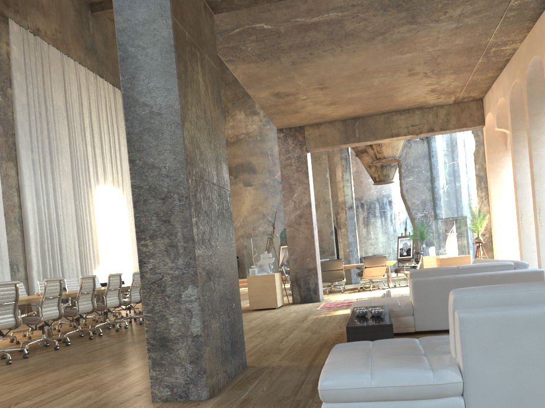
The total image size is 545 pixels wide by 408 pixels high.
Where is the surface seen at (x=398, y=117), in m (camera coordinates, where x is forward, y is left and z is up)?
(11.11, -2.63, 1.77)

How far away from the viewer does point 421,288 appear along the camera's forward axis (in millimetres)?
5557

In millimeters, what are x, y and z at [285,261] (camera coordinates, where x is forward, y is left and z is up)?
(16669, -429, -1888)

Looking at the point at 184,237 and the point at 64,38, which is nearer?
the point at 184,237

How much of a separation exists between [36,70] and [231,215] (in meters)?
14.2

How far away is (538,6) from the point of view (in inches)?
272

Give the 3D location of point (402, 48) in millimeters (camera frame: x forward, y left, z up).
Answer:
(7805, -1876, 2216)

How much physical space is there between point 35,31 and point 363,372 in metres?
17.8

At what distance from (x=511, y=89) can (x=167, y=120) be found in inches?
273

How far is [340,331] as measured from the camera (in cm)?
634

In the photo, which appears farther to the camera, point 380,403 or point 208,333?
point 208,333

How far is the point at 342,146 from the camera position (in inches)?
450

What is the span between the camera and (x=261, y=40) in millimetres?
7078

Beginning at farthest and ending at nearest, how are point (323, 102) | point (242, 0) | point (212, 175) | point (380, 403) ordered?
point (323, 102) > point (242, 0) > point (212, 175) > point (380, 403)

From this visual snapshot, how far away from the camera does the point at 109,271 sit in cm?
1876

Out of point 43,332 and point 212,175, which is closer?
point 212,175

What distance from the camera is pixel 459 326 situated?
93.9 inches

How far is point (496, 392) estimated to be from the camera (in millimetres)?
2314

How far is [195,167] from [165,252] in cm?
69

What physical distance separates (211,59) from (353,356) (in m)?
3.01

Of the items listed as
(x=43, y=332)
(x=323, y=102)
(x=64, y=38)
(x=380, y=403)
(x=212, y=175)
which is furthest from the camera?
(x=64, y=38)

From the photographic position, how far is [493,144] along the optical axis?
1074 cm

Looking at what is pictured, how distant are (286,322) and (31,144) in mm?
11402
